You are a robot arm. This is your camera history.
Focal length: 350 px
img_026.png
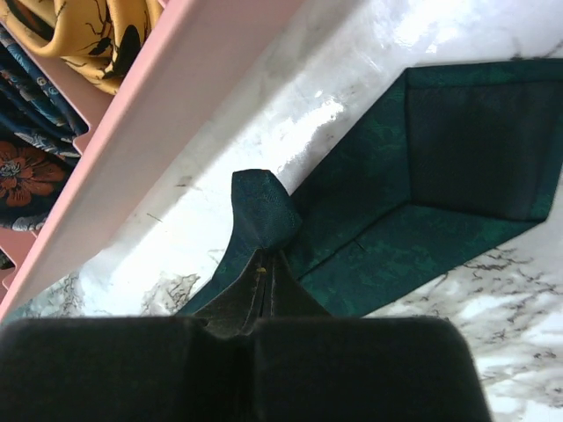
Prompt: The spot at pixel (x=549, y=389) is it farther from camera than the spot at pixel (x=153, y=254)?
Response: No.

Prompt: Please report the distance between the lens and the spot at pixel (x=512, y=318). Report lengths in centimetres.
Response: The depth is 15.9 centimeters.

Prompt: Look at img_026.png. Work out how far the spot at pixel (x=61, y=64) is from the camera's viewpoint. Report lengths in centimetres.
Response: Maybe 12.3 centimeters.

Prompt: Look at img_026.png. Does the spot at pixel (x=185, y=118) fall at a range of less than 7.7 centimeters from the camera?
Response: No.

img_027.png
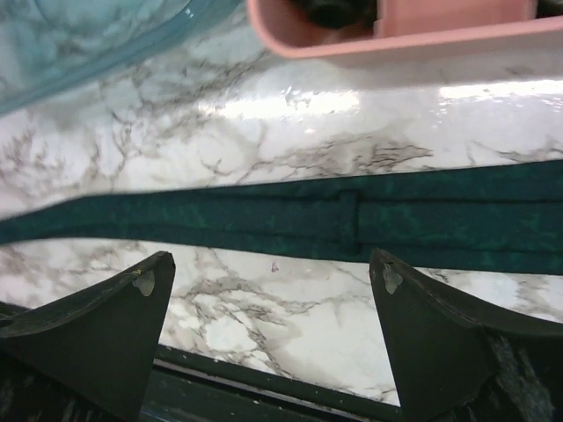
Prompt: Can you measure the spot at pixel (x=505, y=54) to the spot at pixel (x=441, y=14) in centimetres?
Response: 4.6 centimeters or so.

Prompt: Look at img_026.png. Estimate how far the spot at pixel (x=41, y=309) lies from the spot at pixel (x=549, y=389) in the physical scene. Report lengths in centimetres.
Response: It comes to 42.2 centimeters.

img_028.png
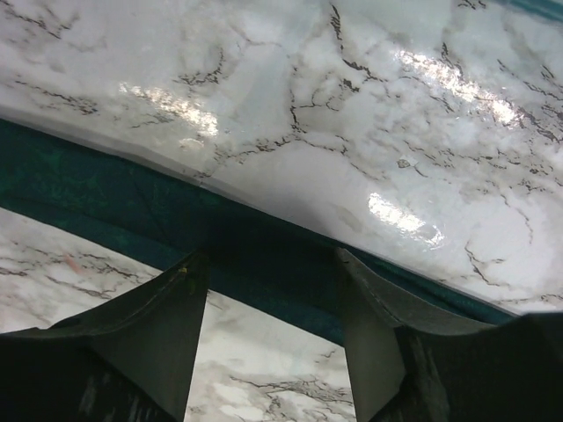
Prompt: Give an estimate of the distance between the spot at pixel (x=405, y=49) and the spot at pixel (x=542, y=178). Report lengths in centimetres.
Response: My estimate is 7.6 centimeters.

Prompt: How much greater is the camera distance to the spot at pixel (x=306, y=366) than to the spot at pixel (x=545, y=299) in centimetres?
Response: The spot at pixel (x=306, y=366) sits 3.0 centimeters further back.

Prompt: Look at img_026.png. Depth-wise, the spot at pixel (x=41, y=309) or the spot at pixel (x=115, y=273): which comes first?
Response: The spot at pixel (x=115, y=273) is the nearer one.

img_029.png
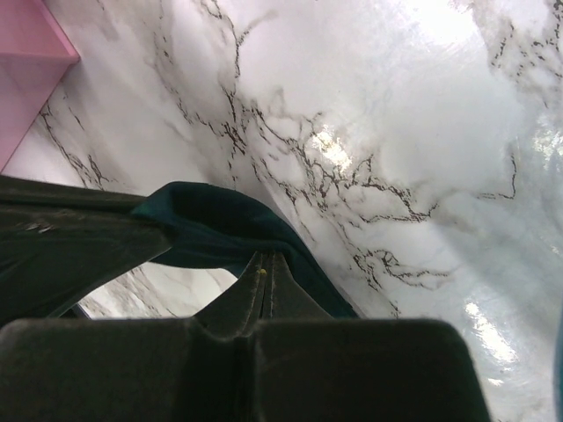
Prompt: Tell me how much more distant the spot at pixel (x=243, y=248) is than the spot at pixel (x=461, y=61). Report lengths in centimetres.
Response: About 3.5 centimeters.

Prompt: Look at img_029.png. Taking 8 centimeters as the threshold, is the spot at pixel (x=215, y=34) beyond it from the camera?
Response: Yes.

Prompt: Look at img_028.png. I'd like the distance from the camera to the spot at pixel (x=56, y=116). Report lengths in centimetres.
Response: Estimated at 13.6 centimeters.

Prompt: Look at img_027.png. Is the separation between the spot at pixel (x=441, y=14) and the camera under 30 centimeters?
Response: Yes.

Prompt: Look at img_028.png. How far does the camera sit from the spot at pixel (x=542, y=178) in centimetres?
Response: Approximately 13.6 centimeters.

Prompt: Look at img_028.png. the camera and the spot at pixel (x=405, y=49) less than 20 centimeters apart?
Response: Yes.

